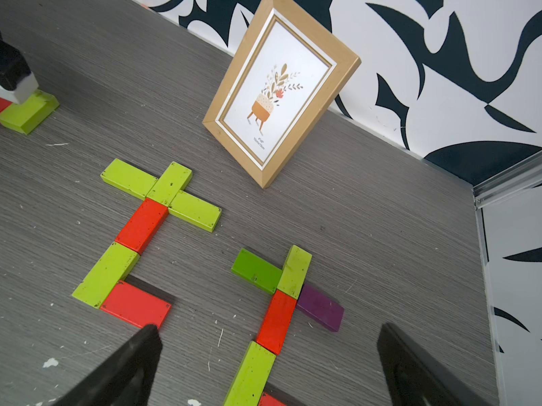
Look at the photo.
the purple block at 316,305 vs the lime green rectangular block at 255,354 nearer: The lime green rectangular block
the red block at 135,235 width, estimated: 3 cm
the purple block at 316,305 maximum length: 6 cm
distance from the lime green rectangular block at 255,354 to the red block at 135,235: 18 cm
